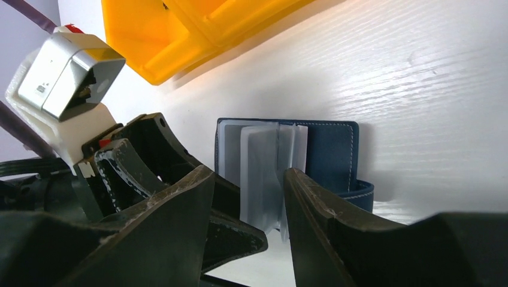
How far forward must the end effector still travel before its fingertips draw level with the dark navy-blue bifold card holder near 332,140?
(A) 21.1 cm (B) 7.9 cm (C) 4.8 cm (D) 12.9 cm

(C)

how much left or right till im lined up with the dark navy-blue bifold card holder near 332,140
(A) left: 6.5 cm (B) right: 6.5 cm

(B)

